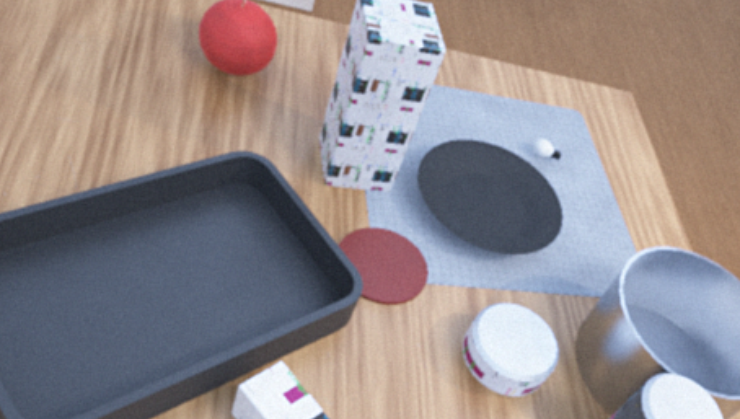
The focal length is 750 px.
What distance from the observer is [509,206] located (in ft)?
2.749

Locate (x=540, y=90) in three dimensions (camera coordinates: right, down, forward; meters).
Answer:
(0.232, -0.161, 1.022)

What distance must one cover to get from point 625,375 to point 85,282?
468 mm

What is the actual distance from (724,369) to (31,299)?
2.117 feet

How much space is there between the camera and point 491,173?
865 mm

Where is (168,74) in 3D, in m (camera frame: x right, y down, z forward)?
(-0.211, -0.142, 0.843)

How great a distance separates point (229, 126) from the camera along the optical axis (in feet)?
2.668

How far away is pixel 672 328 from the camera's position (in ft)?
2.544

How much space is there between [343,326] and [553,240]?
26.0 cm

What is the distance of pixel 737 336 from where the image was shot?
0.723m

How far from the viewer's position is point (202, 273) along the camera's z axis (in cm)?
67.4

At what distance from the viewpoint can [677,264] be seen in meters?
0.736

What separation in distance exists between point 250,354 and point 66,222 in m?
0.198

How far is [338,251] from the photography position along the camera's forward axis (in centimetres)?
68.1
